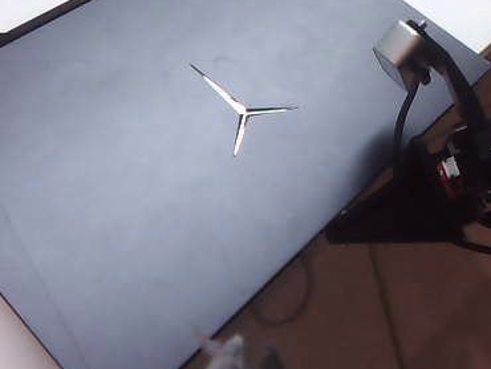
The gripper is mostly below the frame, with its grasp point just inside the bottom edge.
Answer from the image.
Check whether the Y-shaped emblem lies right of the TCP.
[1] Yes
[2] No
2

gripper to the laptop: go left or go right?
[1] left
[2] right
1

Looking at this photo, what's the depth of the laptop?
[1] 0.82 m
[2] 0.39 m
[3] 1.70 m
2

